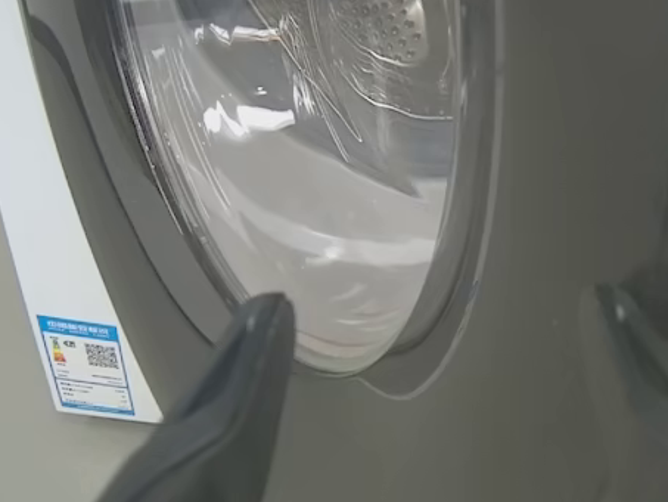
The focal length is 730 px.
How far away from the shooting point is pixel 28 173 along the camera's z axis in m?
0.520

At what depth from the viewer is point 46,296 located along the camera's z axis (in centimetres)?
58.5

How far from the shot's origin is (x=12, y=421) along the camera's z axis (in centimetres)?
68.3

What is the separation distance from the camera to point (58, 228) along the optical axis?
54.2 centimetres

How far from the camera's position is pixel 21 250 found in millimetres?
562

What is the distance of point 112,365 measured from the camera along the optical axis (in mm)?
616
